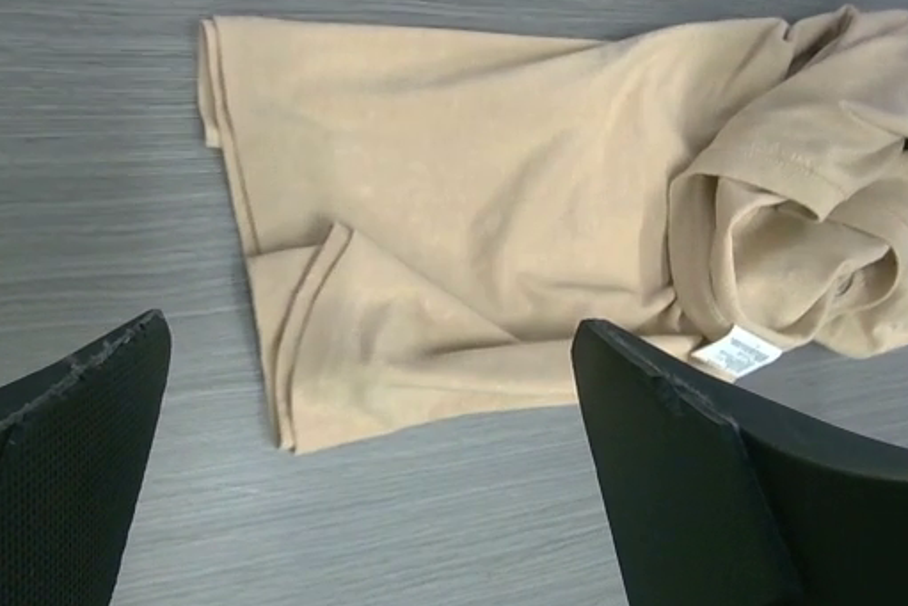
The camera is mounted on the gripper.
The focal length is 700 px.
how far forward along the approach axis is the tan cloth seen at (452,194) relative to the finger tips
(in centimeters) A rough figure will do. Say it as you would aloud. Sixteen centimetres.
Quick one: lateral offset from the jaws to the tan cloth (centimeters)? A rough figure will do. Say it as you would aloud. Right by three centimetres.
